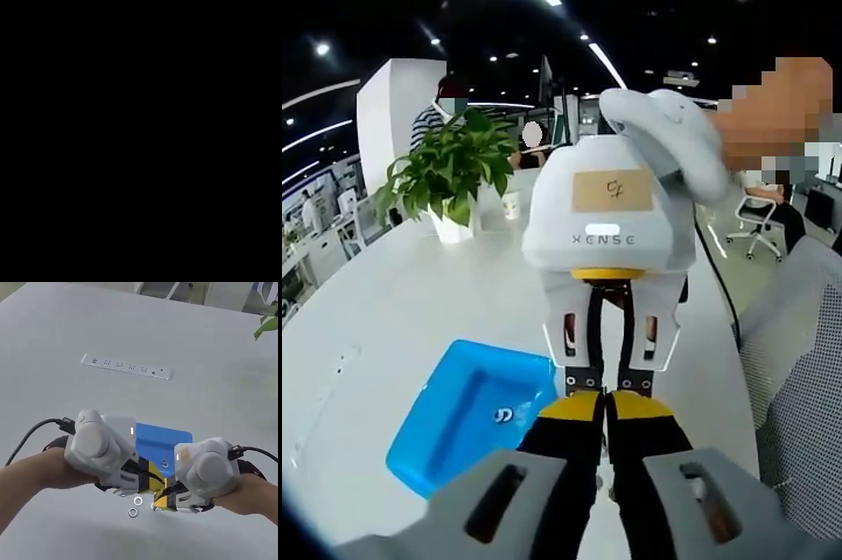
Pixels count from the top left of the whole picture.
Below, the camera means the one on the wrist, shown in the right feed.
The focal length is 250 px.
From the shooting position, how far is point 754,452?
0.135 meters

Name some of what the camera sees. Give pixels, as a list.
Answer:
- swivel chair (758, 223)
- white column (389, 111)

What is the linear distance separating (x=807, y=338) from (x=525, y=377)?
0.311 metres

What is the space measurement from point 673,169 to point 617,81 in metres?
5.562

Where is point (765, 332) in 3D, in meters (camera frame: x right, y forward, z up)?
(0.246, 0.221, -0.067)

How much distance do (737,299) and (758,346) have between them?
60.67 inches

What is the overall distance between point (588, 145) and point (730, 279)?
199.7cm

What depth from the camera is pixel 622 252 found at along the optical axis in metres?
0.073

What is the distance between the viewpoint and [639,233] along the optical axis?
0.070m

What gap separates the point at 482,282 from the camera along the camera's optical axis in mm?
444

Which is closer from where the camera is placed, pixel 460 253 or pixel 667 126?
pixel 667 126

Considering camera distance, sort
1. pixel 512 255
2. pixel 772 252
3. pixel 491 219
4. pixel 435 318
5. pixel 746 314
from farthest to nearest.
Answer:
pixel 772 252 > pixel 491 219 > pixel 512 255 > pixel 435 318 > pixel 746 314

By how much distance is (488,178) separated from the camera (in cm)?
52.7

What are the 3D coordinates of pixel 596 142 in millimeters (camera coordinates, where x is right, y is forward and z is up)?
(11, 77, 49)

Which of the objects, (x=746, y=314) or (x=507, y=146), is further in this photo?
(x=507, y=146)

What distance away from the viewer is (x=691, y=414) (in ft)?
0.631

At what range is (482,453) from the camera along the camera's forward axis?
188 millimetres

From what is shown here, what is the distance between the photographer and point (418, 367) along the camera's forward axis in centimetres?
28.9
